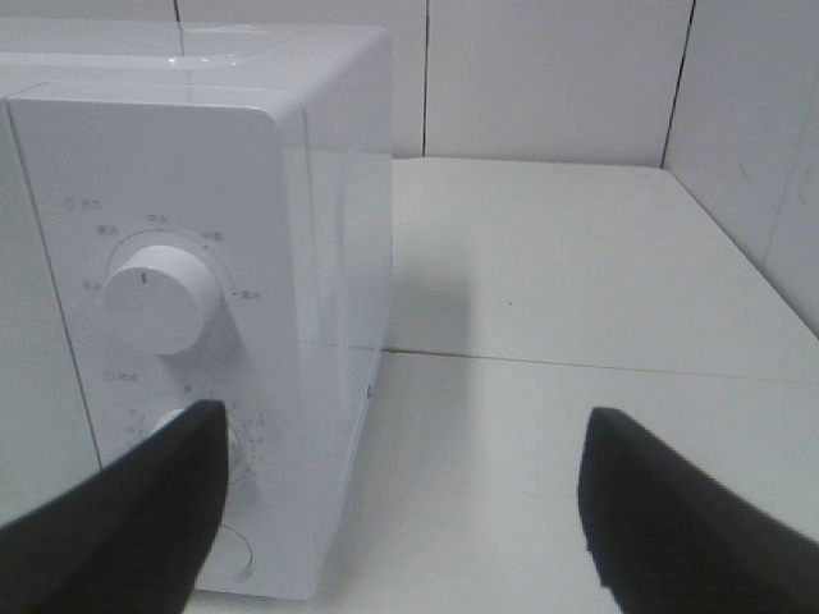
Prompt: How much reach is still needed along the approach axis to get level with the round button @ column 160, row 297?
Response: Still 4in.

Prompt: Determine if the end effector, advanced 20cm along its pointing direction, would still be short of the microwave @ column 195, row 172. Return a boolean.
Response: False

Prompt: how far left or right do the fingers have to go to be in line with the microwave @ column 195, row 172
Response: Looks like 3in left.

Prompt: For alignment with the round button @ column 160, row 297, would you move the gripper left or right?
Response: For the round button @ column 160, row 297, it's left.

